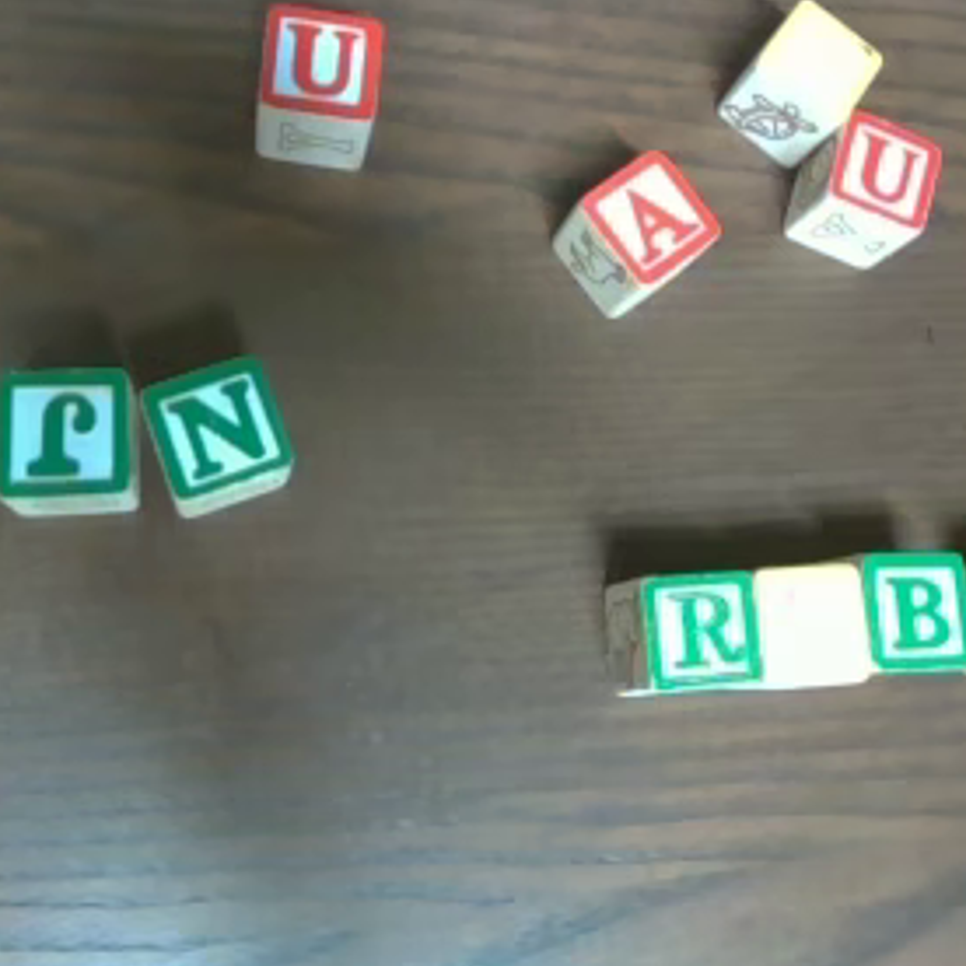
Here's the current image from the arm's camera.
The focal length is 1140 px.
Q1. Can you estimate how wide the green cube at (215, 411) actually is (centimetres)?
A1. 2.9 centimeters

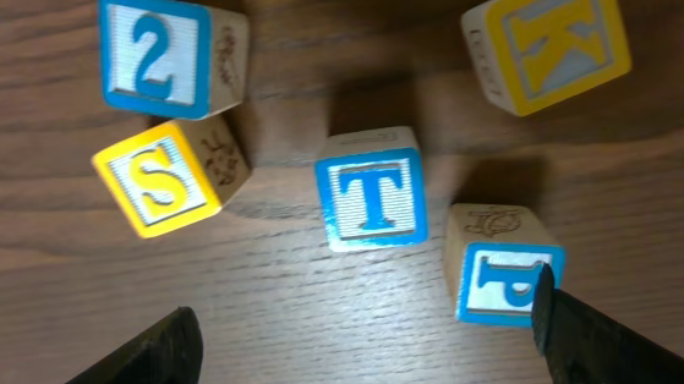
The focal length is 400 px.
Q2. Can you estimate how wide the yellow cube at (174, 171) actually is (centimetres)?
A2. 4.1 centimeters

